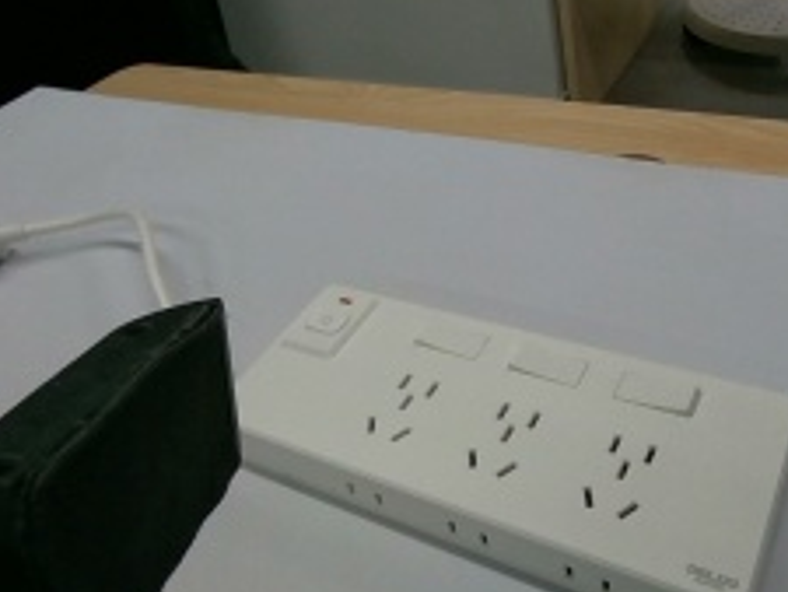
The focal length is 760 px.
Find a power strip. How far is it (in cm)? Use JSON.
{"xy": [579, 460], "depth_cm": 26.1}
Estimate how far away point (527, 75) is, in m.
1.66
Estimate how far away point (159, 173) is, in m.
0.52
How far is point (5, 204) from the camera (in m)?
0.52
